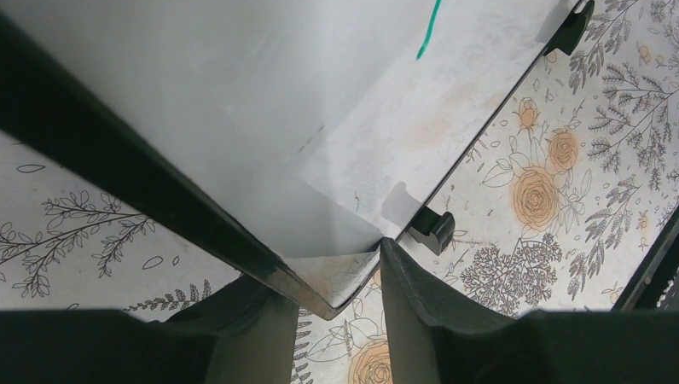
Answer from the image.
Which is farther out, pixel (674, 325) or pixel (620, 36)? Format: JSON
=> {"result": "pixel (620, 36)"}
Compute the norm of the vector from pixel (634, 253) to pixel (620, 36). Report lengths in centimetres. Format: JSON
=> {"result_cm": 16.3}
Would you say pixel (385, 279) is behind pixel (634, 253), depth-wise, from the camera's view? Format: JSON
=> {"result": false}
